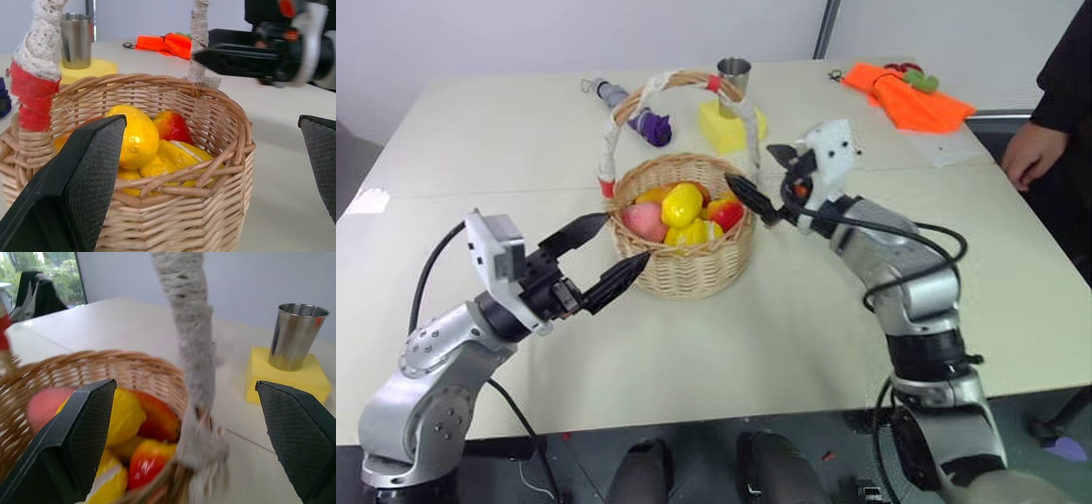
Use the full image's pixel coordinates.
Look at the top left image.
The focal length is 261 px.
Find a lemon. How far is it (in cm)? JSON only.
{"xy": [138, 138], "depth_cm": 23.0}
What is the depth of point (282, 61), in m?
0.229
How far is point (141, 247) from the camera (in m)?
0.154
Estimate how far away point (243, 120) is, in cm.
21.1
